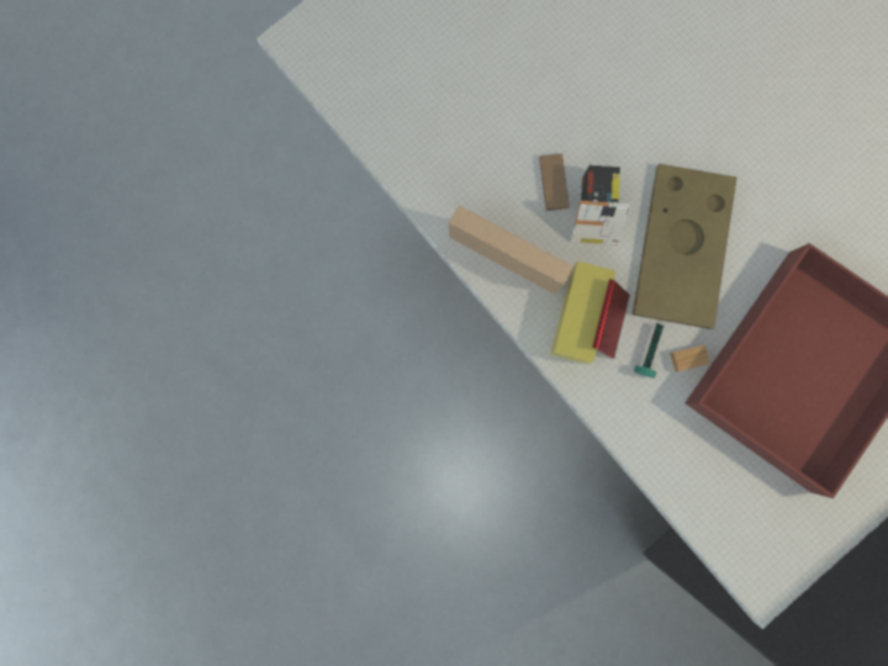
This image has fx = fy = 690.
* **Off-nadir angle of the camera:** 6 deg
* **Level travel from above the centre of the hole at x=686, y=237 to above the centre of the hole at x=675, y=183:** 0.074 metres
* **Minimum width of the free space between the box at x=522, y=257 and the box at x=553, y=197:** 0.069 metres
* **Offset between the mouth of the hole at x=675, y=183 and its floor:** 0.010 metres
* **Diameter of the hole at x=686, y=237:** 0.049 metres
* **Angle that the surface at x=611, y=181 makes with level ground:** 0 deg
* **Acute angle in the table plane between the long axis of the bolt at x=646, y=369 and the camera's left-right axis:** 71 deg
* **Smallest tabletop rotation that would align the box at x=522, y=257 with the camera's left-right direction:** 29 deg
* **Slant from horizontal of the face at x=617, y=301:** 60 deg
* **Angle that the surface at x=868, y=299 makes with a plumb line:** 1 deg
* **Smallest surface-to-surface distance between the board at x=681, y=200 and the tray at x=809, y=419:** 0.026 metres
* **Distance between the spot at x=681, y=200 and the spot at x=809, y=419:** 0.334 metres
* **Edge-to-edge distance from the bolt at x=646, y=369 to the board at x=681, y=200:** 0.007 metres
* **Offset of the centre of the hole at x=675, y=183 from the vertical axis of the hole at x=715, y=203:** 0.059 metres
